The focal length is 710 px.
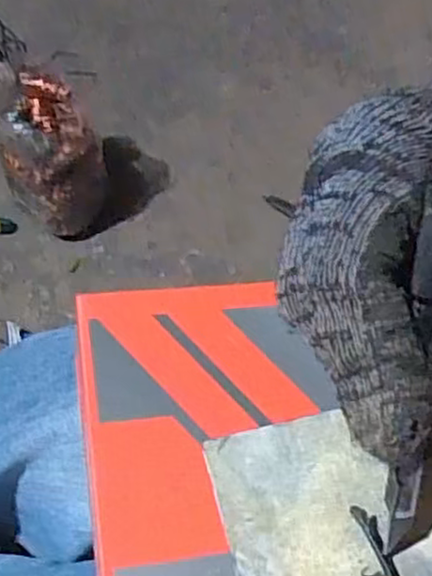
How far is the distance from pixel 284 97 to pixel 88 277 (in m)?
0.346

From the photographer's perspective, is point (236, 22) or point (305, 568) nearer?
point (305, 568)

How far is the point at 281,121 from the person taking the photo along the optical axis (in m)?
0.884

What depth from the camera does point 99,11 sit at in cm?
93.7

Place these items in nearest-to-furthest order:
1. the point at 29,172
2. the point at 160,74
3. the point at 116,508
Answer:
1. the point at 116,508
2. the point at 29,172
3. the point at 160,74

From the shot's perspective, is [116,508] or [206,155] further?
[206,155]

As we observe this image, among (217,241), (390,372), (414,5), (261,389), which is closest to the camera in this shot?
(390,372)

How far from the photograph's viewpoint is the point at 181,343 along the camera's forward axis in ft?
0.761

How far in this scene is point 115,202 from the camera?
2.656 feet

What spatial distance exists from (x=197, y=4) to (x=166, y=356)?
32.88 inches

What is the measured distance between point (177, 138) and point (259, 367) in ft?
2.190

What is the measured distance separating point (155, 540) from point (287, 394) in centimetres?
6.2

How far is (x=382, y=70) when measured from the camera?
3.113 feet

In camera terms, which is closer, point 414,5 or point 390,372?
point 390,372

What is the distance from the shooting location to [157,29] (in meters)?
0.942

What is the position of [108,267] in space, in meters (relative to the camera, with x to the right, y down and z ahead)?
(-0.120, -0.023, 0.787)

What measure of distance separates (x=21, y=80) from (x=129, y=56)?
242mm

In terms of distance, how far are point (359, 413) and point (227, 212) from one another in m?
0.644

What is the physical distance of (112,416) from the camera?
21.7 centimetres

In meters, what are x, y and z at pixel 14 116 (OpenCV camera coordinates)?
(-0.200, -0.170, 0.700)

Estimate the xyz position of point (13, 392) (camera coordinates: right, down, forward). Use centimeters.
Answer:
(-10.4, 5.4, 36.4)

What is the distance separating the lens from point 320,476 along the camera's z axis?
0.221m

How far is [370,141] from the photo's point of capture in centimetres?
19.3
